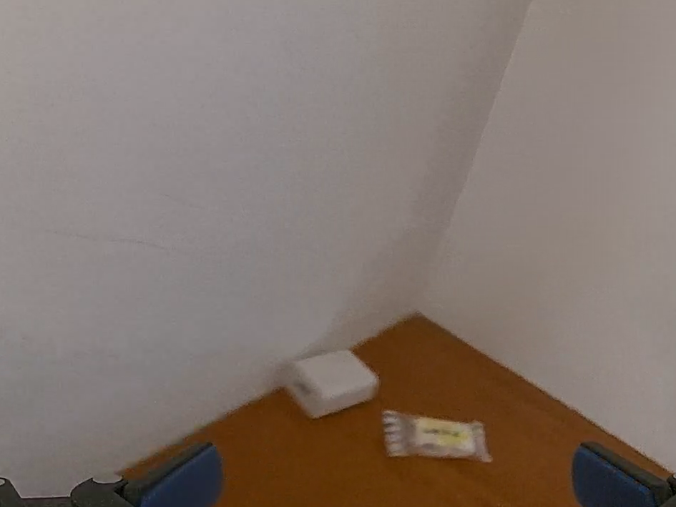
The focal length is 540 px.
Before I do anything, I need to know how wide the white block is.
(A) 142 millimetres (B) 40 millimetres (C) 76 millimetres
(B)
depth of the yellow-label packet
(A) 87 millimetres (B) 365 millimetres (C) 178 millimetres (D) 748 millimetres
(B)
